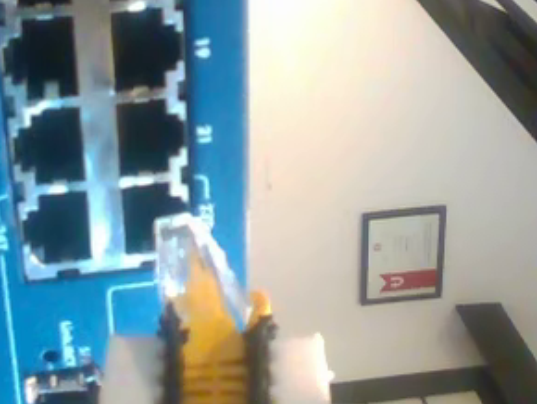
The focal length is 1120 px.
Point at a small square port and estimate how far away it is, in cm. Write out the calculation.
Position in the image: (145, 39)
Opposite edges: (144, 12), (149, 88)
Size in pixels = √((149 - 144)² + (88 - 12)²) = 76 px
Real size ≈ 1.1 cm
Depth = focal length × real size / size in pixels = 1120 × 1.1 / 76 = 16.2 cm
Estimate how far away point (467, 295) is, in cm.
284.4
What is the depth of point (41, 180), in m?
0.167
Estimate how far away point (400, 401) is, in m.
2.837
